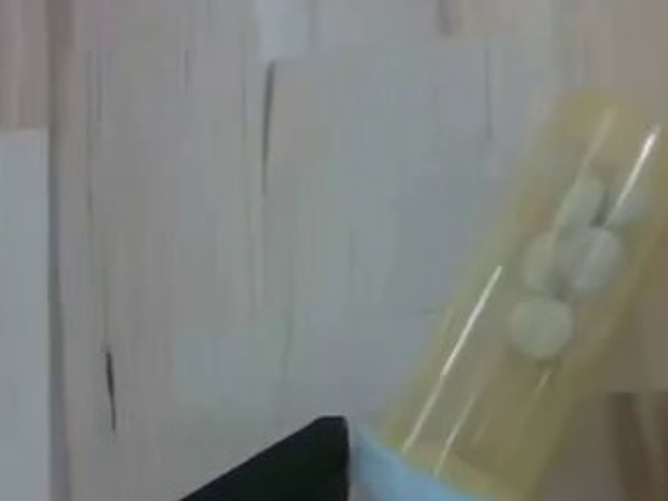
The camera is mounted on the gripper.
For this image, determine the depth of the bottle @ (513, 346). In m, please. 0.106 m or so.
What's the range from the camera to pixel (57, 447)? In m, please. 0.142 m, roughly.
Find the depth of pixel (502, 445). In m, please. Somewhere near 0.104 m.
